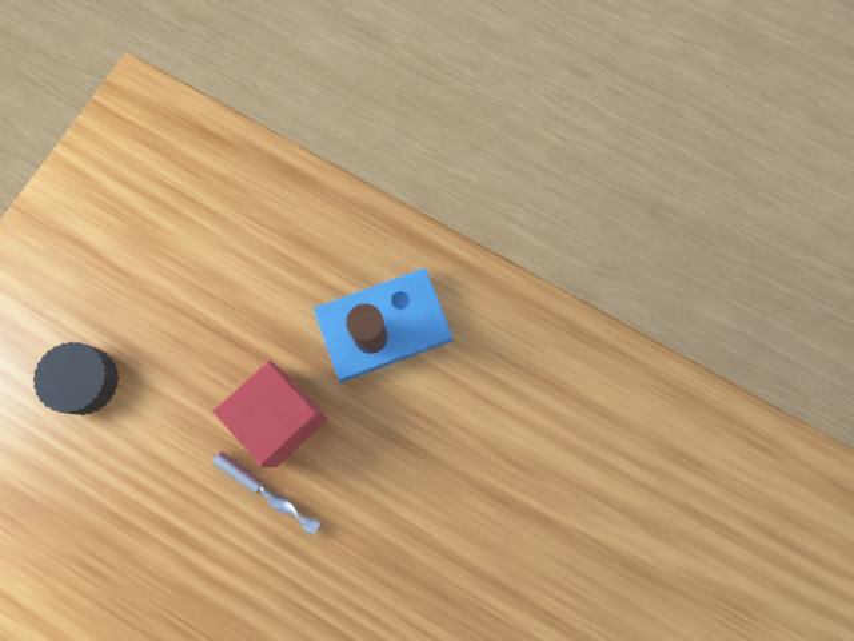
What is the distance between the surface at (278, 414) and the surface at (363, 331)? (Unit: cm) 7.1 centimeters
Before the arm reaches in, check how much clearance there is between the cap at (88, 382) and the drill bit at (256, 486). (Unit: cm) 8.2 centimeters
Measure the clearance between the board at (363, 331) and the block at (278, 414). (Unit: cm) 2.2 centimeters
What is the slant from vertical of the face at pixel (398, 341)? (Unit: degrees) 90 deg
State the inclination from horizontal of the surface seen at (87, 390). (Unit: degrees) 0 deg
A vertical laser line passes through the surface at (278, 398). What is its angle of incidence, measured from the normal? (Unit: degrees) 0 deg
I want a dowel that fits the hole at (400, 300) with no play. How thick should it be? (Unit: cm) 1.2 centimeters
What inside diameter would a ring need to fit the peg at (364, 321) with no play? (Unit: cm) 2.2 centimeters
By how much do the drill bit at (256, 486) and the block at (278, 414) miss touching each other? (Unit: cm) 1.1 centimeters
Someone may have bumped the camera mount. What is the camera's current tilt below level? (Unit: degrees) 78 deg
